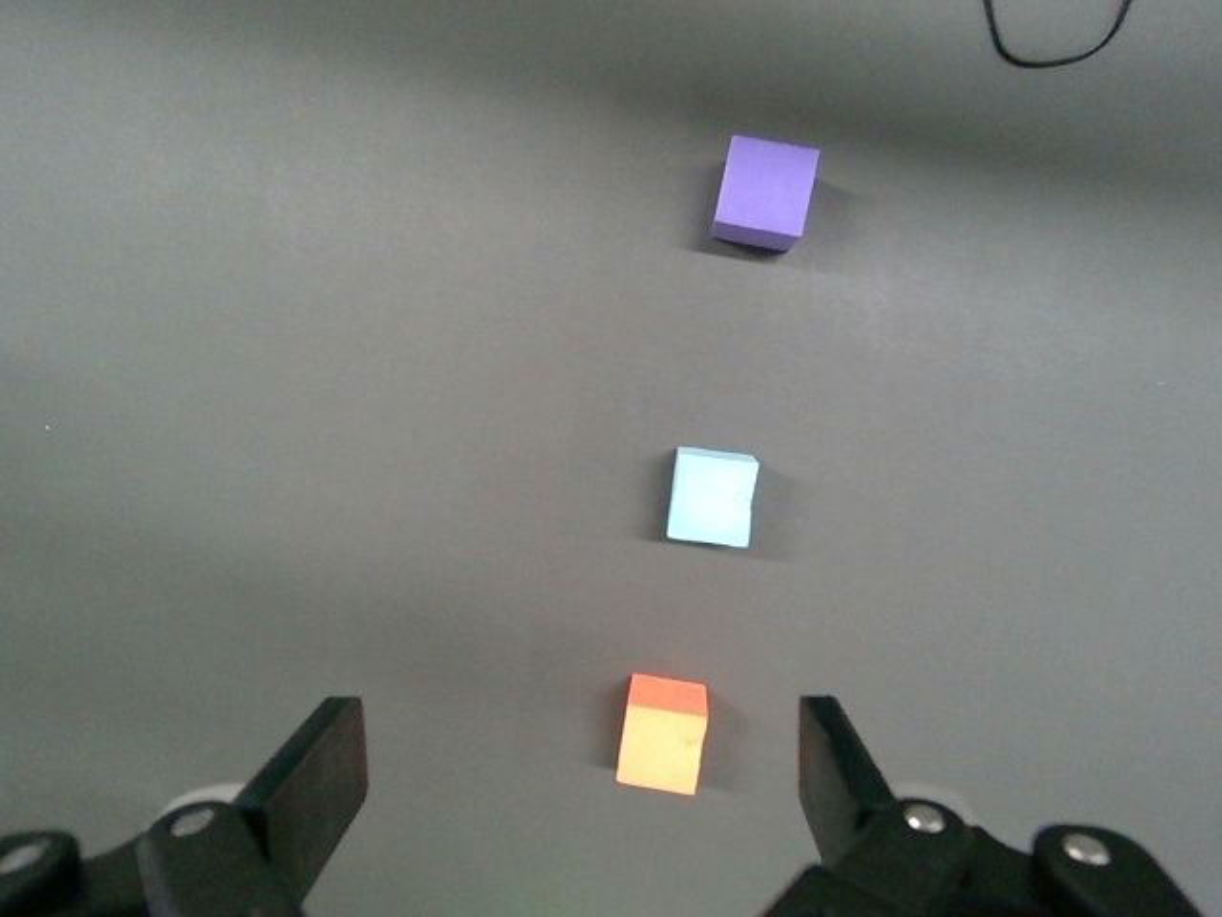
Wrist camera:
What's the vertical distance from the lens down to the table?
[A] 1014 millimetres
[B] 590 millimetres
[B] 590 millimetres
